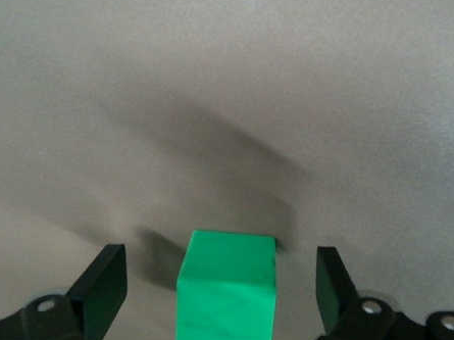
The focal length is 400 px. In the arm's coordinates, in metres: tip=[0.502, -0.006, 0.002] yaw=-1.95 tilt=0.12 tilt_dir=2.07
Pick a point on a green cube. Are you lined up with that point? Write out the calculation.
Green cube: at (225, 282)
Where the gripper would land: (220, 277)
Gap right in the picture ≈ 0.007 m
Gap up in the picture ≈ 0.019 m
Picture right, in the arm's axes = (cos(yaw), sin(yaw)) = (cos(-1.95), sin(-1.95)) = (-0.370, -0.929)
Picture up, in the arm's axes = (-sin(yaw), cos(yaw)) = (0.929, -0.370)
Move = gap right × picture right + gap up × picture up = 0.007 × (-0.370, -0.929) + 0.019 × (0.929, -0.370) = (0.015, -0.014) m
Target = tip + move = (0.502, -0.006) + (0.015, -0.014) = (0.517, -0.020) m
Distance to move = √(0.015² + (-0.014)²) = 0.021 m
Lined up (within 0.02 m)? 0.021 ≥ 0.02, so no
